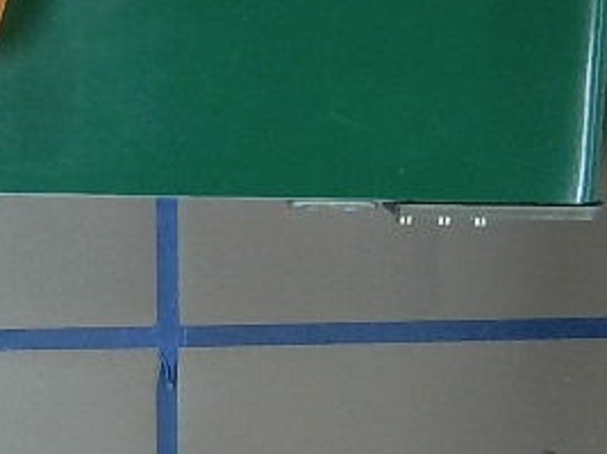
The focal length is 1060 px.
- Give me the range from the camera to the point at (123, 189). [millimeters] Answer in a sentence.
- The point at (123, 189) appears at a camera distance of 396 mm.
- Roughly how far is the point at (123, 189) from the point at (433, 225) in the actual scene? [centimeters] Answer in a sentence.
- The actual distance between the point at (123, 189) and the point at (433, 225) is close to 15.6 cm.
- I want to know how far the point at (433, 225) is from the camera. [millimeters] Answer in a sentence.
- From the viewpoint of this photo, the point at (433, 225) is 489 mm away.
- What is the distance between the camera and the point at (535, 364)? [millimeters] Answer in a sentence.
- The camera is separated from the point at (535, 364) by 510 mm.
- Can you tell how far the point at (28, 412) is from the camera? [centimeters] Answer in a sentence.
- Seen from the camera, the point at (28, 412) lies at a depth of 48.1 cm.
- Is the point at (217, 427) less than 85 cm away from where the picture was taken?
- Yes
